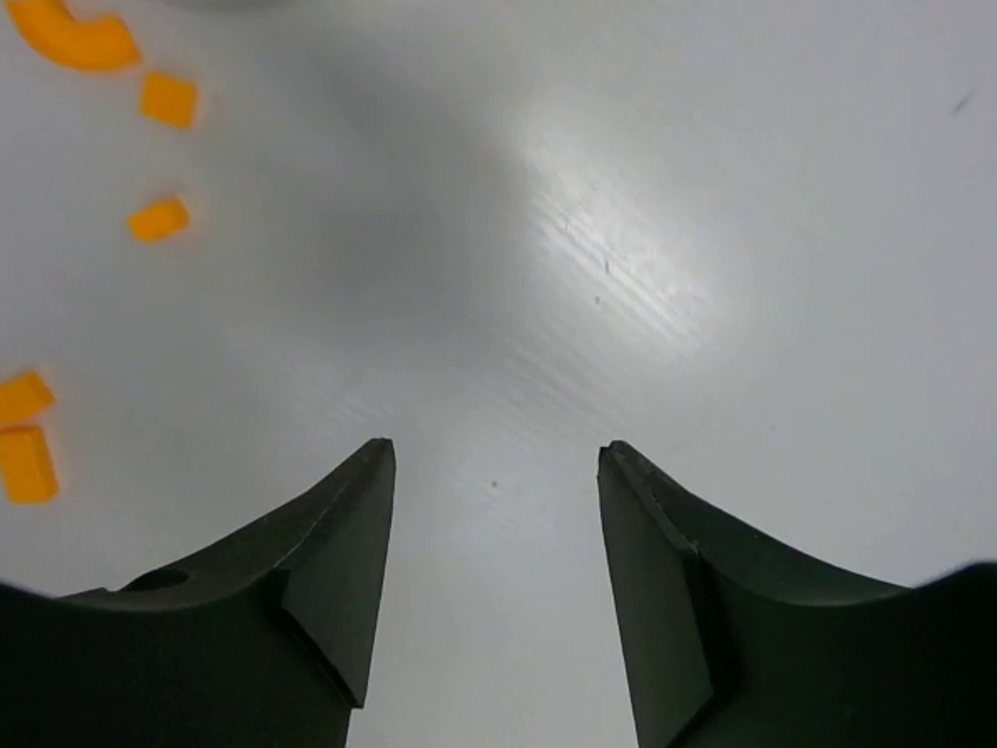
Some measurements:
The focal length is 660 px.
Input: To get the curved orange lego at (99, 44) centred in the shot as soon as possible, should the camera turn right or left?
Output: Left
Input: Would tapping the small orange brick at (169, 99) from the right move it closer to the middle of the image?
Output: No
